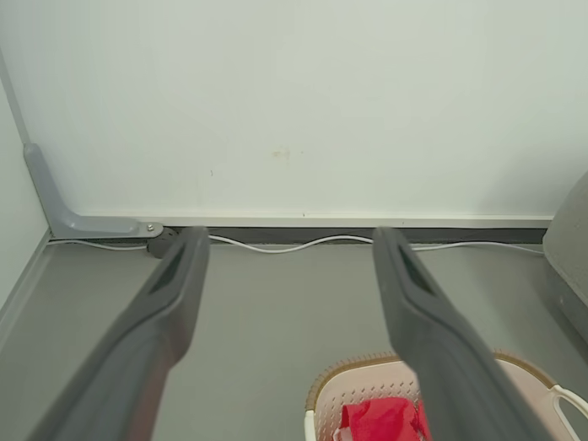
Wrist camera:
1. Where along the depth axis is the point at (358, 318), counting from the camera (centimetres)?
Maybe 62.8 centimetres.
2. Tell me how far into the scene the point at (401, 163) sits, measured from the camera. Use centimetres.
The camera is 68.8 centimetres from the point at (401, 163).
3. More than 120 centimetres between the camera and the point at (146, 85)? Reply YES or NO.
NO
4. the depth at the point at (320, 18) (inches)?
Approximately 21.1 inches.
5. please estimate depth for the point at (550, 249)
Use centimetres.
Its depth is about 63.2 centimetres.
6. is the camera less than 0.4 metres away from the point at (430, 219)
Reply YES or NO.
NO
